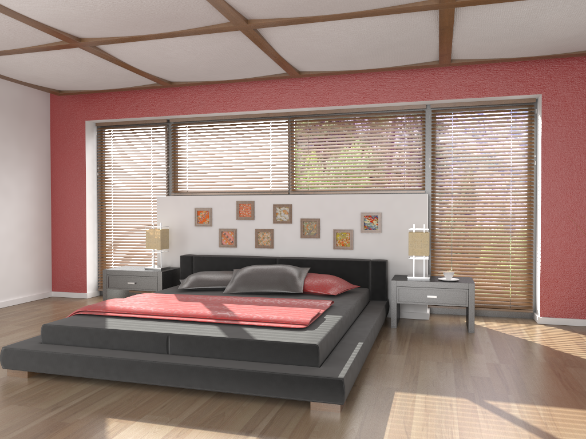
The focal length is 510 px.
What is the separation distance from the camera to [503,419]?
2.53 meters

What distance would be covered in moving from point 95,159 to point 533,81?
191 inches

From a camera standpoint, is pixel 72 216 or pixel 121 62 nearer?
pixel 121 62

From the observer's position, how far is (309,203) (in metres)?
5.14

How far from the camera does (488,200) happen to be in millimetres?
4944

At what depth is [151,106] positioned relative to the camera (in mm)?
5728

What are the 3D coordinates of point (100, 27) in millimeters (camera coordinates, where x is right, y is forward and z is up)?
(-1369, 3609, 1365)

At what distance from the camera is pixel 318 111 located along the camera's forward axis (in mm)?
5358

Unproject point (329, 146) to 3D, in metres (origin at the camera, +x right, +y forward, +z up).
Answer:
(0.38, 5.35, 0.77)

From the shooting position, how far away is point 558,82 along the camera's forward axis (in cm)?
458

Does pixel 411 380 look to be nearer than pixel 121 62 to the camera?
Yes

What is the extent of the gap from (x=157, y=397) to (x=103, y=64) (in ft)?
10.2

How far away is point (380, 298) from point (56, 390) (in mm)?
2868

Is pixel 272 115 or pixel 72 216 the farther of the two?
pixel 72 216

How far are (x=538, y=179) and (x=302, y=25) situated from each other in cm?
271

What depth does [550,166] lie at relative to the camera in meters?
4.61

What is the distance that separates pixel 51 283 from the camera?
615cm

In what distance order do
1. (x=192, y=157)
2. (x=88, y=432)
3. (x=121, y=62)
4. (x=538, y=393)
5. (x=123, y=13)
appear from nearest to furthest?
(x=88, y=432) → (x=538, y=393) → (x=123, y=13) → (x=121, y=62) → (x=192, y=157)

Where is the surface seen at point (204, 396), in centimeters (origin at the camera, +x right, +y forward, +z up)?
(-50, 285, -99)

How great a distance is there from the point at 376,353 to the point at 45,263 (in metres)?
4.29

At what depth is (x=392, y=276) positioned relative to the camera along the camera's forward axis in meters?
4.92

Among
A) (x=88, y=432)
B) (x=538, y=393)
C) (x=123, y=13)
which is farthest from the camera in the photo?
(x=123, y=13)

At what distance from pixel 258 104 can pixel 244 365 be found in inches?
129
